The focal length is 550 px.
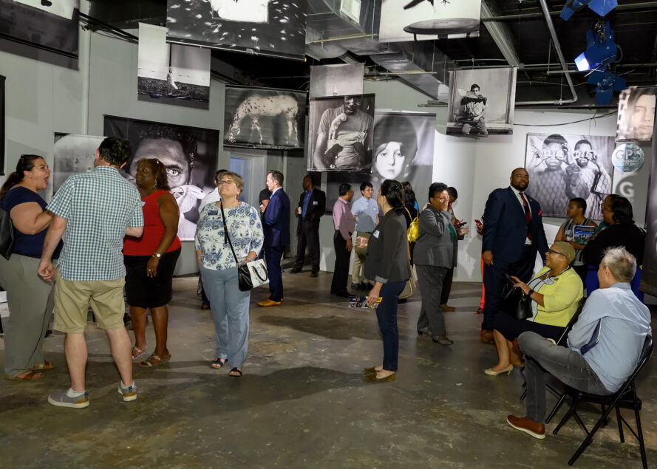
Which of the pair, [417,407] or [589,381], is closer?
[589,381]

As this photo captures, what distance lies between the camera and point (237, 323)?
427cm

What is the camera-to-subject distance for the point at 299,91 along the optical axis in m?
9.34

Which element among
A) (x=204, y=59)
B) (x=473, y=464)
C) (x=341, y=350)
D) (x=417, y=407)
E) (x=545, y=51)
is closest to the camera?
(x=473, y=464)

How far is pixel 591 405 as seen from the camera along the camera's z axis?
4237 mm

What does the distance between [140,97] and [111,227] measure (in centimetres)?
554

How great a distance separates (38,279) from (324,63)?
684 cm

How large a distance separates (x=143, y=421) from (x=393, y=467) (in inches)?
63.5

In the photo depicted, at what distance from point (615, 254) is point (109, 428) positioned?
319 centimetres

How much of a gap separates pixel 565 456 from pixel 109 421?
2825mm

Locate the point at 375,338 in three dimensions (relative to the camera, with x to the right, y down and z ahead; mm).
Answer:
(497, 1095, 5771)

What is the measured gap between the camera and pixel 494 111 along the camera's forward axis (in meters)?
7.44

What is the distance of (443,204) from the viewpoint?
5.87 metres

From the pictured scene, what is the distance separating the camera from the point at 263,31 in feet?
14.7

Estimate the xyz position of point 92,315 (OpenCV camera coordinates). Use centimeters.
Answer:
(-271, 93, 630)

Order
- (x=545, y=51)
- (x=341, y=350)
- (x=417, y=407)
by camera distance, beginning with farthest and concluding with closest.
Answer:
(x=545, y=51), (x=341, y=350), (x=417, y=407)

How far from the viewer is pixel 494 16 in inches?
268

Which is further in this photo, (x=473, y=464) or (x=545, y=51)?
(x=545, y=51)

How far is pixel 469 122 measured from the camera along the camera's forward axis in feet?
25.1

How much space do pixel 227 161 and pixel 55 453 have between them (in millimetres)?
7401

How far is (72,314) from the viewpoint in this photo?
344 centimetres

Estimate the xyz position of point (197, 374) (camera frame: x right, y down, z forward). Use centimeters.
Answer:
(-105, 113, 442)

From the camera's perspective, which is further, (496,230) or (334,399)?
(496,230)
